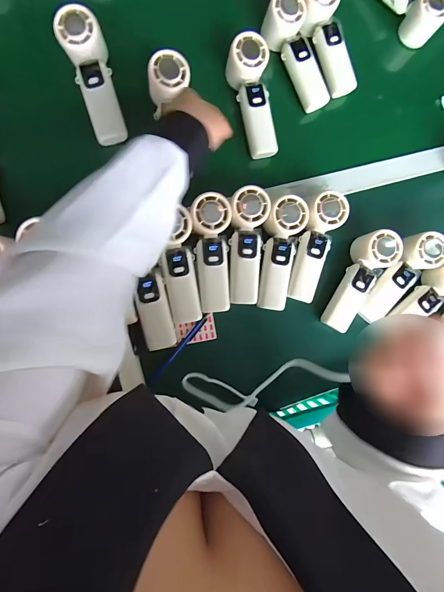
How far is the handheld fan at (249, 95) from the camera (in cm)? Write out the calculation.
Endpoints: (244, 31), (256, 159)
True size: about 20.0 cm
Apparent size = sqrt((256 - 244)^2 + (159 - 31)^2) = 129 px
Focal length: about 300 px
Distance from the camera = focal length * true size / apparent size = 300 * 20.0 / 129 = 46.5 cm
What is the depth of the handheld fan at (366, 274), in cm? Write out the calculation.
Endpoints: (390, 229), (322, 323)
True size: about 18.0 cm
Apparent size = sqrt((390 - 322)^2 + (323 - 229)^2) = 116 px
Distance from the camera = focal length * true size / apparent size = 300 * 18.0 / 116 = 46.6 cm
